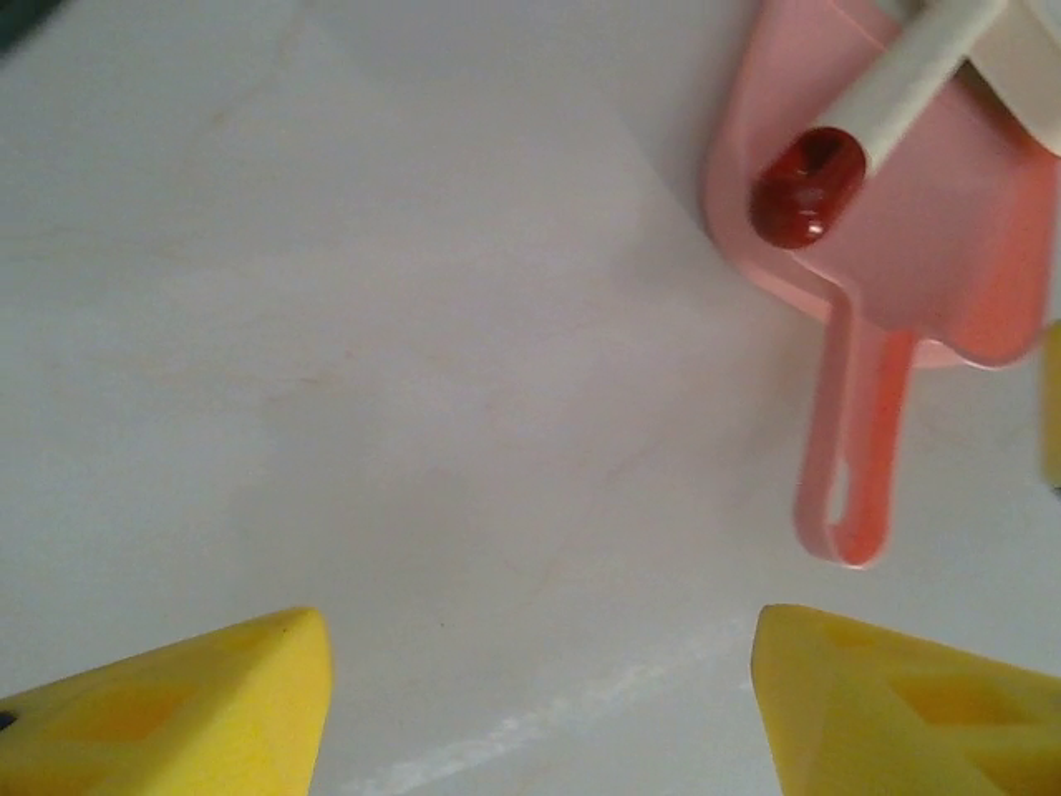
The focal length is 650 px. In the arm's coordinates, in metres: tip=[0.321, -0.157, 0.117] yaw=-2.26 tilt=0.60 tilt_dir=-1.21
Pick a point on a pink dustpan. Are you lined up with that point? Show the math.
Pink dustpan: pixel (930, 274)
Spot straight below the gripper: (430, 540)
Error right in the image ≈ 0.191 m
Error up in the image ≈ 0.089 m
Image right, in the arm's axes = (cos(yaw), sin(yaw)) = (cos(-2.26), sin(-2.26)) = (-0.636, -0.772)
Image up, in the arm's axes = (-sin(yaw), cos(yaw)) = (0.772, -0.636)
Move = error right * image right + error up * image up = 0.191 * (-0.636, -0.772) + 0.089 * (0.772, -0.636) = (-0.053, -0.204) m
New position = tip + move = (0.321, -0.157) + (-0.053, -0.204) = (0.268, -0.361) m
Length of the move = sqrt((-0.053)^2 + (-0.204)^2) = 0.211 m
Lined up (within 0.02 m)? 0.211 >= 0.02, so no
